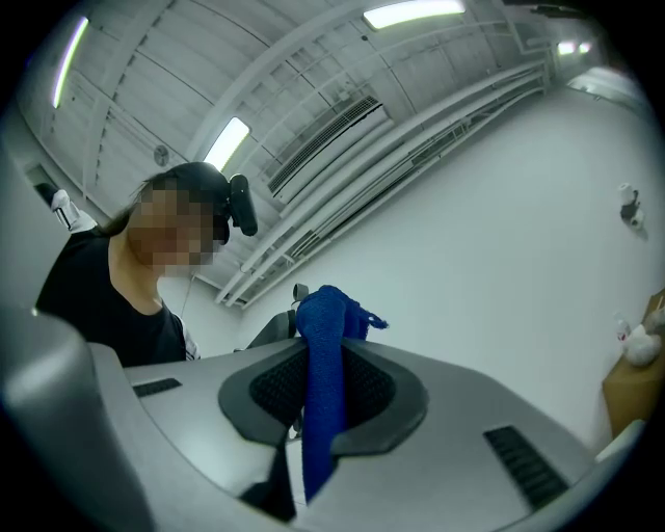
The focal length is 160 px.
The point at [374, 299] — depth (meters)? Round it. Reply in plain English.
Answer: 1.0 m, roughly.
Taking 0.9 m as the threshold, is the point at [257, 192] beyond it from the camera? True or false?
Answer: True.
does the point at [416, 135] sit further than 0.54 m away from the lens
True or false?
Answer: True.
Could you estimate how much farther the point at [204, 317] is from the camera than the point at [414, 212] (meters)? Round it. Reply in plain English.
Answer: Something like 0.7 m.
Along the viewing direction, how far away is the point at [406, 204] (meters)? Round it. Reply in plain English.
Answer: 1.3 m from the camera.
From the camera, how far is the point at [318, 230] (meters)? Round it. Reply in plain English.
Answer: 1.7 m.
